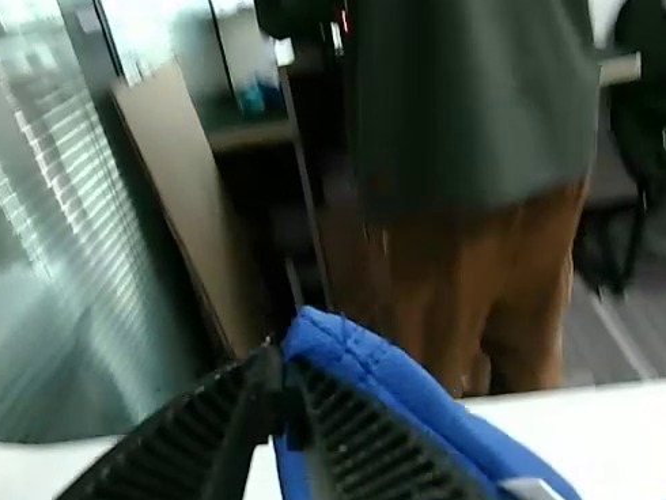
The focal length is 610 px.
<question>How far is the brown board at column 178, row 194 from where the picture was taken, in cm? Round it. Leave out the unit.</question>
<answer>155</answer>
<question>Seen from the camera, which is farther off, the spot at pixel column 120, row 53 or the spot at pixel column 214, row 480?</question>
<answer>spot at pixel column 120, row 53</answer>
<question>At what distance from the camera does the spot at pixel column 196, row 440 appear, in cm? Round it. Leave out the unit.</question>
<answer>10</answer>
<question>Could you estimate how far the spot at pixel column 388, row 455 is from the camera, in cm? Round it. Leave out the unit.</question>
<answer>9</answer>
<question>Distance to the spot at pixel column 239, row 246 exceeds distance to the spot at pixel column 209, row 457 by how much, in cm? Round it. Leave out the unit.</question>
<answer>187</answer>
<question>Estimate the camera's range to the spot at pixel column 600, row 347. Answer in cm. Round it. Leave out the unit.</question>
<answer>191</answer>
